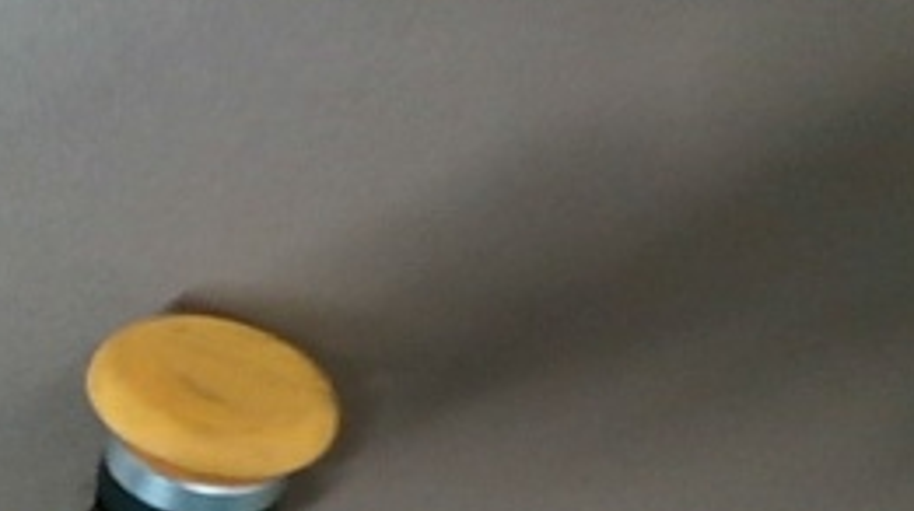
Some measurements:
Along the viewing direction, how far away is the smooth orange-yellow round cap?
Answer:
8.2 inches.
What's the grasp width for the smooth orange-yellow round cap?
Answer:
1.5 inches.
